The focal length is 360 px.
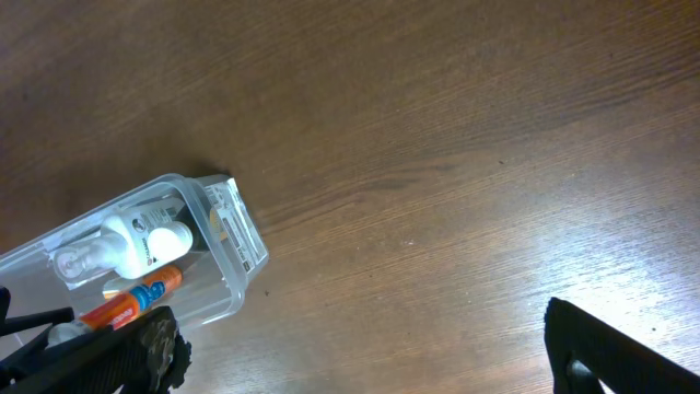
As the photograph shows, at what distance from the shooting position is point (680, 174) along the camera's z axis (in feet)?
1.045

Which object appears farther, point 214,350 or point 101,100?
point 214,350

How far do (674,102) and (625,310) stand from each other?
0.201m

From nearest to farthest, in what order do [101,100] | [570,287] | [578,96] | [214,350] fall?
[578,96] → [570,287] → [101,100] → [214,350]

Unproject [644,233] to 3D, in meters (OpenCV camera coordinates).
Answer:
(0.283, 0.036, 0.333)

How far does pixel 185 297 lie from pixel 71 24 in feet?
1.097

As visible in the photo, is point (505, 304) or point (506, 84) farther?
point (505, 304)

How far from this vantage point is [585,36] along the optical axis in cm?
30.9

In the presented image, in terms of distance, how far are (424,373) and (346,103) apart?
311 mm

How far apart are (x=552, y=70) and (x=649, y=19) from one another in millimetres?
82

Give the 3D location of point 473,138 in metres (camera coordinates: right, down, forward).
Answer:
(0.122, -0.055, 0.342)

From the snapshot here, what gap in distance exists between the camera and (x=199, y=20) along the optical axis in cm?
36.3

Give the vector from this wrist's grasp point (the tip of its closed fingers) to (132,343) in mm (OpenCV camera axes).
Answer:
(-45, -4, -20)

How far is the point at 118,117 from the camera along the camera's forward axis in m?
0.401

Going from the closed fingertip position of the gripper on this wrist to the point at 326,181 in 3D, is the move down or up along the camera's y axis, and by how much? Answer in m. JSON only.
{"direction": "up", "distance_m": 0.050}

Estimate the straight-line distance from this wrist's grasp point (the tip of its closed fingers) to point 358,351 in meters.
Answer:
0.347

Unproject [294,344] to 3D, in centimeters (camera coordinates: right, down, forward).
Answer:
(-6.2, 17.7, 42.2)

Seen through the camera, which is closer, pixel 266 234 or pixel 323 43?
pixel 323 43

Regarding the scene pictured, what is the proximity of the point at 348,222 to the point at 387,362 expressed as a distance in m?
0.171

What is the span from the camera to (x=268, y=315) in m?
0.419

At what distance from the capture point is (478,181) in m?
0.349

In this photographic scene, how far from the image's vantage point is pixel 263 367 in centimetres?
43.6

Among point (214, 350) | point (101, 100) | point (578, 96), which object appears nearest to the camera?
point (578, 96)

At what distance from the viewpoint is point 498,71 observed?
1.072 feet

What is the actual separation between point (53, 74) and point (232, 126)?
0.227 metres

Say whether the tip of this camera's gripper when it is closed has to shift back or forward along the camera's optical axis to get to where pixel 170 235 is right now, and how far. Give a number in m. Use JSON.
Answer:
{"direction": "forward", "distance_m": 0.190}

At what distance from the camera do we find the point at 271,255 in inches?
15.86
